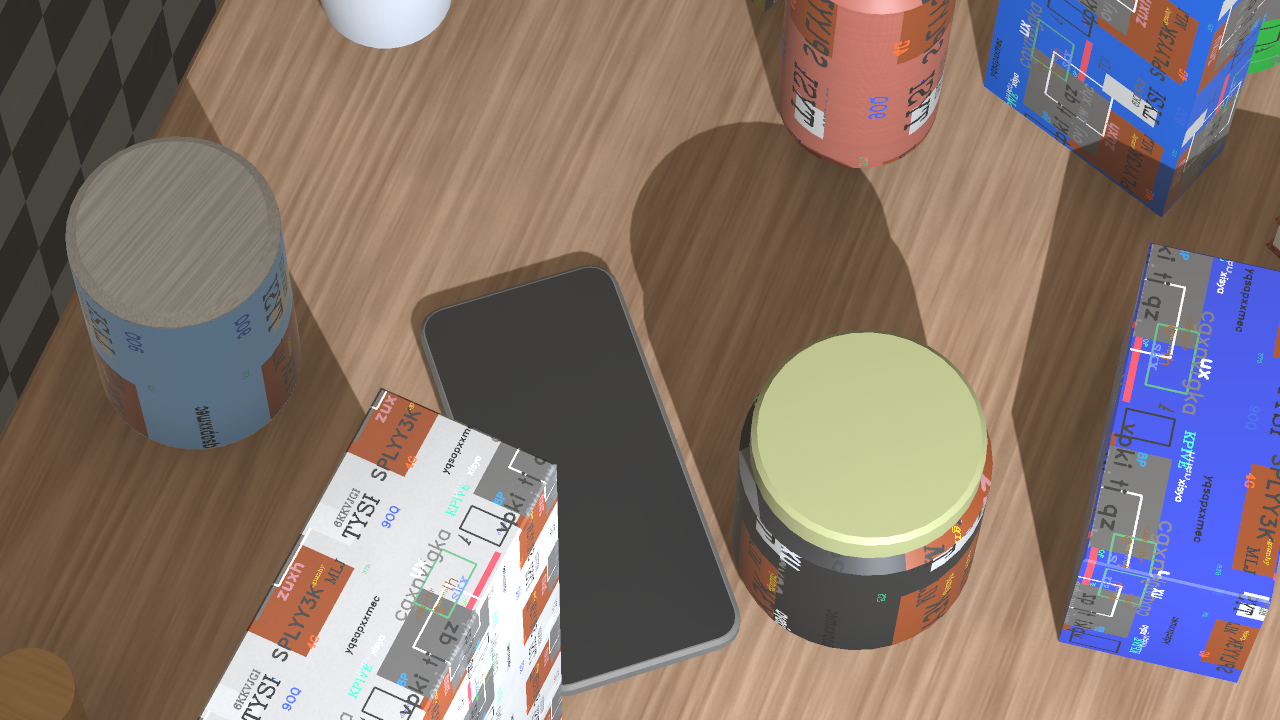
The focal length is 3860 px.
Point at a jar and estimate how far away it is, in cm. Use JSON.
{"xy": [861, 489], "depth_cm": 129.9}
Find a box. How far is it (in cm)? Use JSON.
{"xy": [1186, 472], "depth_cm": 132.4}
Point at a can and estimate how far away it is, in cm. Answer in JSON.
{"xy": [185, 291], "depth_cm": 131.3}
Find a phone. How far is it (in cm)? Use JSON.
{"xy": [611, 457], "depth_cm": 140.0}
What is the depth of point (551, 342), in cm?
141.9
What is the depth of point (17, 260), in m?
2.23
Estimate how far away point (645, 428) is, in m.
1.41
